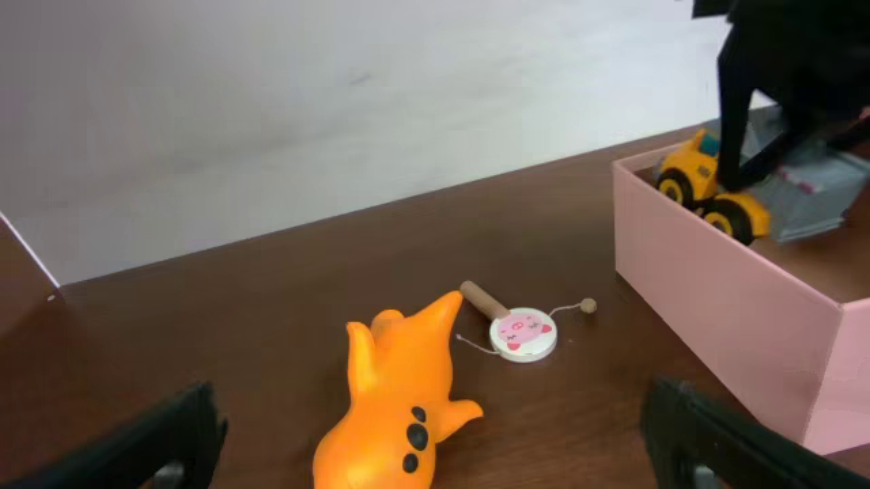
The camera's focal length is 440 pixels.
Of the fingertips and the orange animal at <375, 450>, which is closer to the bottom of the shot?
The orange animal at <375, 450> is closer to the bottom edge than the fingertips.

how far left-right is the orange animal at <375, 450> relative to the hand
2.9 cm left to line up with the orange animal at <375, 450>.

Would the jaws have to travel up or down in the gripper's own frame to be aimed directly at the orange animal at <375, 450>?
To aim directly at the orange animal at <375, 450>, the end effector must shift, in its own frame, down.

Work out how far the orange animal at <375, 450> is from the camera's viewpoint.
It's 21.1 cm away.

